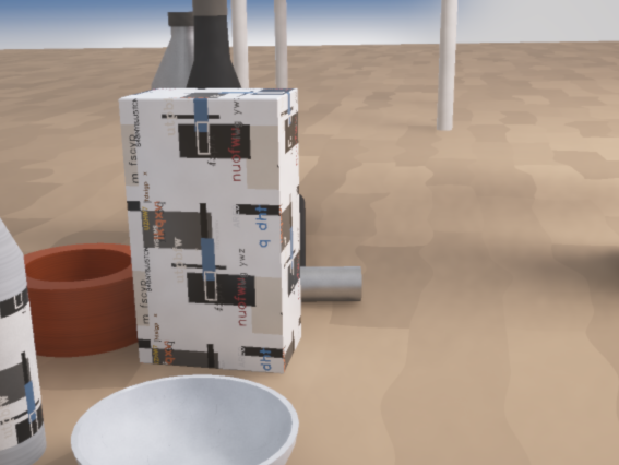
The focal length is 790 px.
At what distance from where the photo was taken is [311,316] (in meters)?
0.59

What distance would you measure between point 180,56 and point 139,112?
28.8 centimetres

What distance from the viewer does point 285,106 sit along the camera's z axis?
0.47m

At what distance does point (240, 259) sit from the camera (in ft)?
1.57

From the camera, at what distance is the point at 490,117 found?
5.289 feet

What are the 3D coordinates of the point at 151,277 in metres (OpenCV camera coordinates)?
(-0.099, 0.028, 0.491)

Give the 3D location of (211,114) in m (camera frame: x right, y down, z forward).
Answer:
(-0.057, -0.068, 0.456)

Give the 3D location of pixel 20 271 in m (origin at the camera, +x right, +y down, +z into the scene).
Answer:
(-0.140, 0.019, 0.377)

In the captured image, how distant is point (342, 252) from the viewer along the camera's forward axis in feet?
2.43

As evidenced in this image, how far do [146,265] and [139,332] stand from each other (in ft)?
0.15

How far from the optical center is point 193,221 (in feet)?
1.56

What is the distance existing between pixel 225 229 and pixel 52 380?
0.14 meters

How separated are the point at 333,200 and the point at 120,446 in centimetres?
58.4

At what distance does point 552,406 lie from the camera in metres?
0.45

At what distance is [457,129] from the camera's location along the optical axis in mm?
1465

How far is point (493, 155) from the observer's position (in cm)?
120.6
